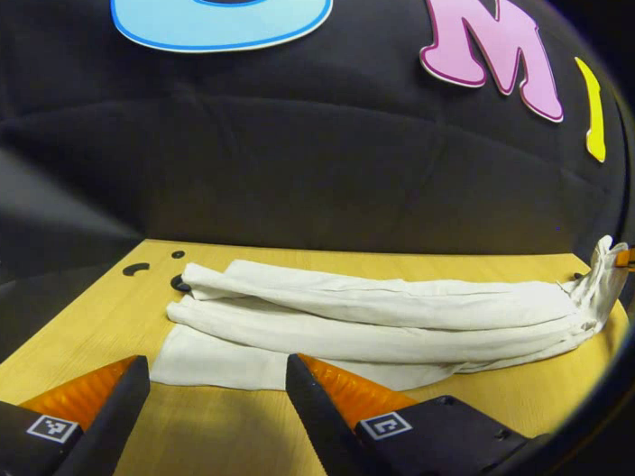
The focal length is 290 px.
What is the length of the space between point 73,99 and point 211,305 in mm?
384

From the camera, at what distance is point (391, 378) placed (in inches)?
10.05

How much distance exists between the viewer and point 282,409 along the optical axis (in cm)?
21.1

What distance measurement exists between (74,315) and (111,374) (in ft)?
0.847

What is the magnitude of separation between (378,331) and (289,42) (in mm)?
387

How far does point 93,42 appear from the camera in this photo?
206 millimetres

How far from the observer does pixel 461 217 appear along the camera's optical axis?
0.460 meters

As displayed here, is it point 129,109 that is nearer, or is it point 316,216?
point 129,109

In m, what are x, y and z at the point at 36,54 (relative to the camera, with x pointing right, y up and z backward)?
(-0.367, 0.320, -0.179)

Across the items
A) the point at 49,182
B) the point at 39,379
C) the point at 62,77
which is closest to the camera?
the point at 39,379

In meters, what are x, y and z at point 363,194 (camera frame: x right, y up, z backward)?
(0.070, 0.071, -0.420)

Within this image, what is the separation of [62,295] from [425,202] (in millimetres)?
658

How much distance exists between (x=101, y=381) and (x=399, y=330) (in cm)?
30.6

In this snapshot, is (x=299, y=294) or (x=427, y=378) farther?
(x=299, y=294)

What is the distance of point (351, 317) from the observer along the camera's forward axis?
0.339 meters

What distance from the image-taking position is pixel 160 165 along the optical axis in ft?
1.161

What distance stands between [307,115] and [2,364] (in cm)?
49.9

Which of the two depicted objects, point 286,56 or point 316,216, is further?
point 316,216

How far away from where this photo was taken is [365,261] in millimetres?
481

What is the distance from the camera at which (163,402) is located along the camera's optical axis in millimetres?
190

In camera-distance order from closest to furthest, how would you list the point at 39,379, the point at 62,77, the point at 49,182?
the point at 39,379 → the point at 62,77 → the point at 49,182

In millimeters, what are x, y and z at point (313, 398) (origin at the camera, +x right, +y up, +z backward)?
(5, -78, -110)

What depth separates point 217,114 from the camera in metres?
0.316
